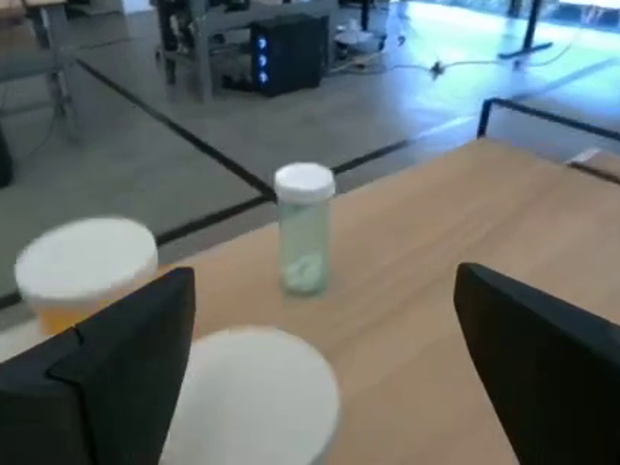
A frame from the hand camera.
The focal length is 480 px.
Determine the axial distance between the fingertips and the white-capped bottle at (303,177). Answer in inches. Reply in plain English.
Still 4 inches.

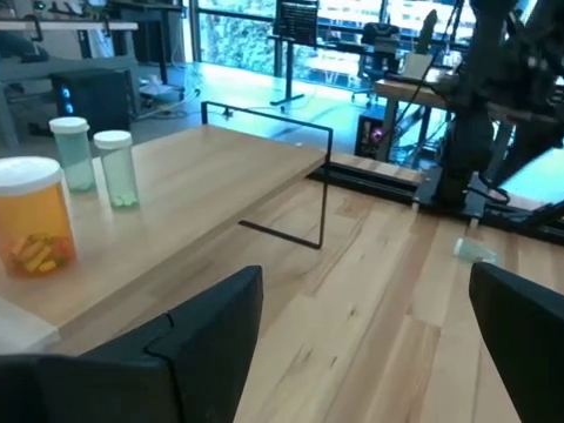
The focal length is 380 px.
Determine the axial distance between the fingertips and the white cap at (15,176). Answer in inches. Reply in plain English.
Still 4 inches.

